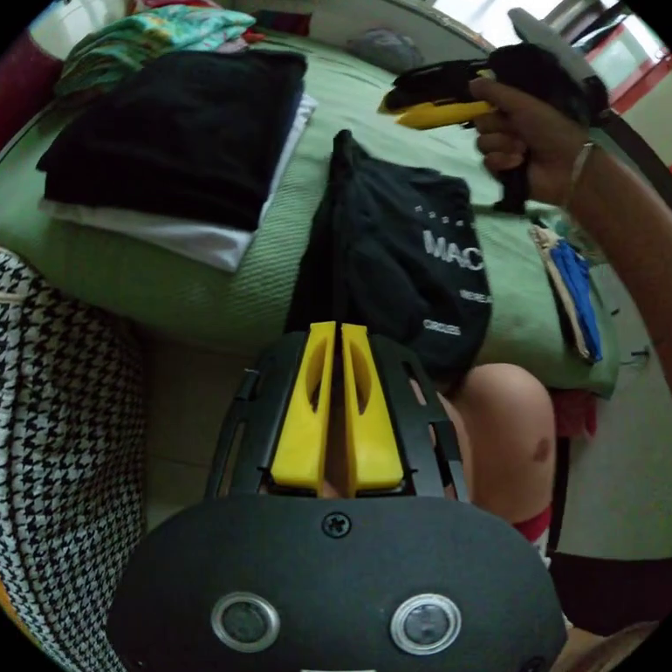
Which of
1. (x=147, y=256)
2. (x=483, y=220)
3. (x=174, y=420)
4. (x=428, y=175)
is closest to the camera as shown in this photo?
(x=147, y=256)

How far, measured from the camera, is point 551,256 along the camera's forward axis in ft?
1.579

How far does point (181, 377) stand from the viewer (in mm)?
604

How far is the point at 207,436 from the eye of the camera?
585mm

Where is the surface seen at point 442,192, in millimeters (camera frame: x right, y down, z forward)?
(193, -264, 380)

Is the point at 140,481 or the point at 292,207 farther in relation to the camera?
the point at 140,481

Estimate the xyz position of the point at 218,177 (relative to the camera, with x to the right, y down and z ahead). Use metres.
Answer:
(-0.127, -0.170, 0.214)

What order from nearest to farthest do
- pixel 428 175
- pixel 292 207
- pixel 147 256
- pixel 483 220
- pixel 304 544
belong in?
pixel 304 544, pixel 147 256, pixel 292 207, pixel 428 175, pixel 483 220

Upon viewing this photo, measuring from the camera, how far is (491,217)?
0.463 meters

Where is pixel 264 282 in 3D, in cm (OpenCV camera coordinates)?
(-8.2, -6.1, 26.9)

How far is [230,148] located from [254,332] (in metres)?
0.223

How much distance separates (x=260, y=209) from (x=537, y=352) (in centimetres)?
55.6

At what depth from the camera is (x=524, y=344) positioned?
38.6 centimetres

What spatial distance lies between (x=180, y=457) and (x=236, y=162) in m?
0.693

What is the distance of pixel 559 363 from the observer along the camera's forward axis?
439 millimetres

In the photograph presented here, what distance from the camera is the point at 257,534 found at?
0.044 m

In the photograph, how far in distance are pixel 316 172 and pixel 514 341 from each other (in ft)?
1.451

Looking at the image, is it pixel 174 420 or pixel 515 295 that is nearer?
pixel 515 295

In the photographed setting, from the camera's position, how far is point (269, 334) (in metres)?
0.289

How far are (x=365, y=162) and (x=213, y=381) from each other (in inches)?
25.19

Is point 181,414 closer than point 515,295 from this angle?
No

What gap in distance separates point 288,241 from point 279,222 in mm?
32

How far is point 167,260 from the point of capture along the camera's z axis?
9.07 inches
